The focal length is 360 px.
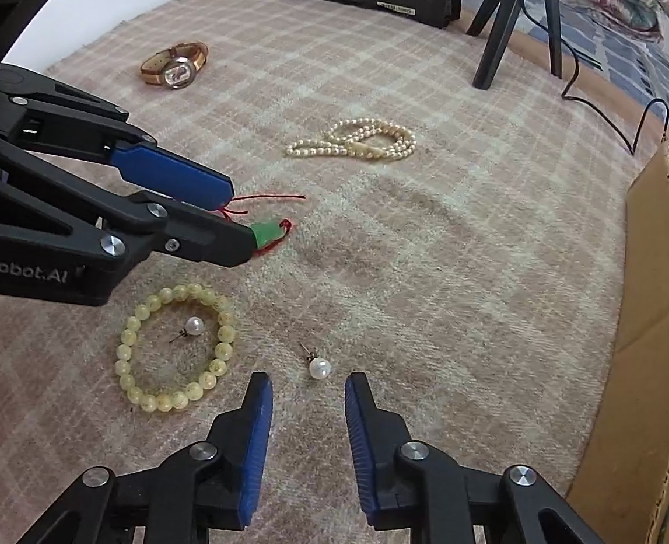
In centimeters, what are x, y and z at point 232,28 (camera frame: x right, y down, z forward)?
(-10.6, -27.1, 31.9)

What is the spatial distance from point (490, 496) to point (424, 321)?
0.314 ft

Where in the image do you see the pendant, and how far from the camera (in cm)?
[269, 232], 17.8 cm

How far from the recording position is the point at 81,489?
0.174 feet

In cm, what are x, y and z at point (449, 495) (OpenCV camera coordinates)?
(2.5, 4.6, 6.2)

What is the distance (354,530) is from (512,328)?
114 millimetres

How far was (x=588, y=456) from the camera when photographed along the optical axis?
11.7 cm

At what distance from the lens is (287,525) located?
0.372ft

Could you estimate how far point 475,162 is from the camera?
0.21 meters

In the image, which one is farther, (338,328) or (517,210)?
(517,210)

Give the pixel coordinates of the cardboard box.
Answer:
[654, 311]

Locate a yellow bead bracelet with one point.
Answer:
[174,348]

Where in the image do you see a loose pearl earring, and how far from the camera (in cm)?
(319, 368), 14.4 cm

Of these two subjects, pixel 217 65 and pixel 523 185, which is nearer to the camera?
pixel 523 185

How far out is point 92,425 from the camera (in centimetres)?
12.8

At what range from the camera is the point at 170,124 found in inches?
9.07

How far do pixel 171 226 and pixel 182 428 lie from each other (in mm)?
84

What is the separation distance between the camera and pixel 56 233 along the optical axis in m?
0.07

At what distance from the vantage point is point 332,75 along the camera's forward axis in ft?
0.85

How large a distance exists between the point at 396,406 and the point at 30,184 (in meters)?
0.15

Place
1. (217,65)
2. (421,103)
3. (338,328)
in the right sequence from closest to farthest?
1. (338,328)
2. (421,103)
3. (217,65)
